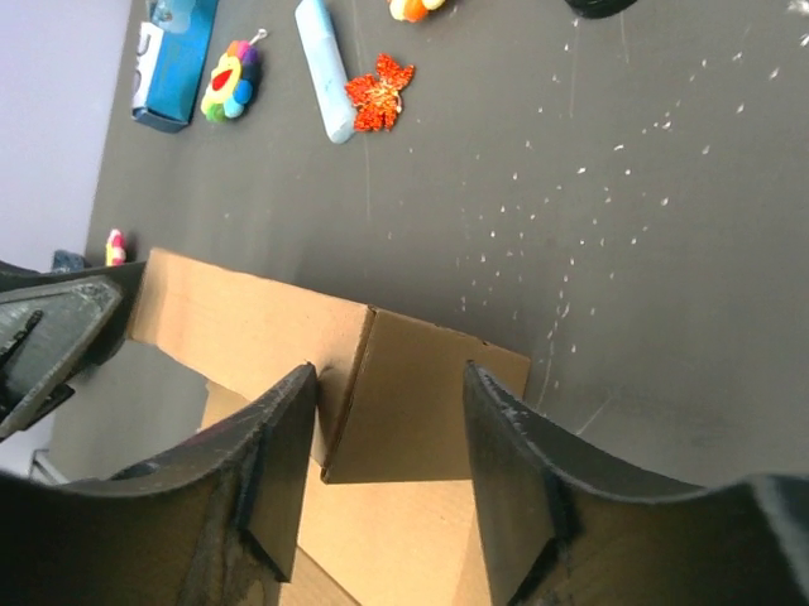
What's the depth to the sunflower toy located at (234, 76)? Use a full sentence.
The depth of the sunflower toy located at (234, 76) is 40 cm.
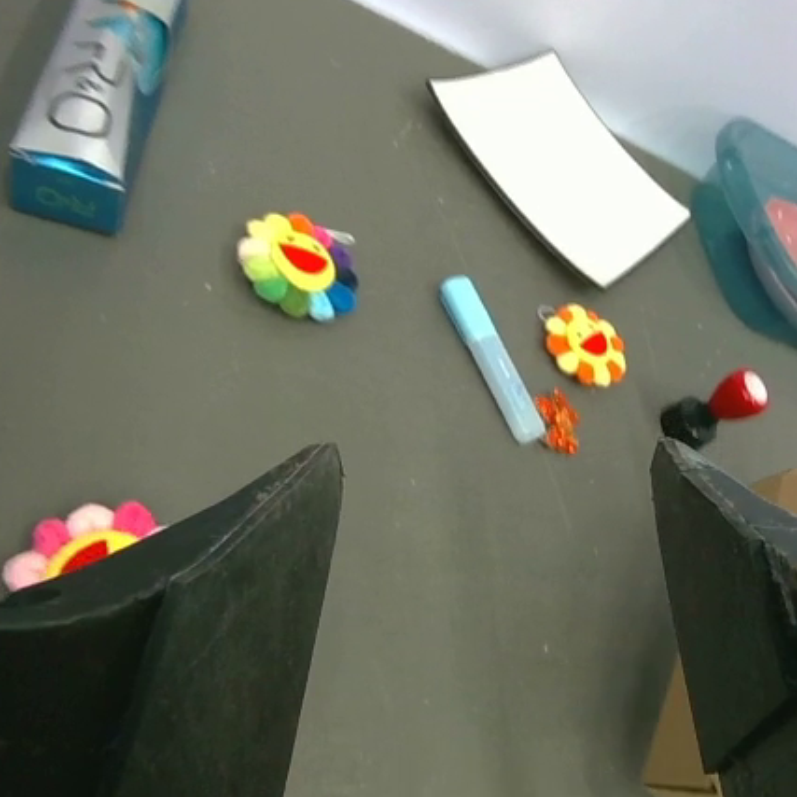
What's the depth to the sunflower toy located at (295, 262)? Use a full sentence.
The depth of the sunflower toy located at (295, 262) is 41 cm.
